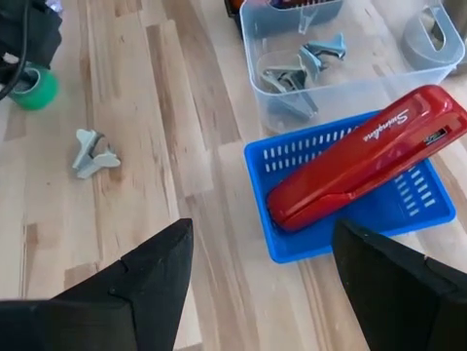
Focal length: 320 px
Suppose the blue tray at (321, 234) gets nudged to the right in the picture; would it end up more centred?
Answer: no
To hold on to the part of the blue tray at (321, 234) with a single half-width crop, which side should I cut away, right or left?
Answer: left
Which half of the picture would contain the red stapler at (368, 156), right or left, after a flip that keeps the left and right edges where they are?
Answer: right
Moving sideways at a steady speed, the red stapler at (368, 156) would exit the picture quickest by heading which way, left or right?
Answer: right
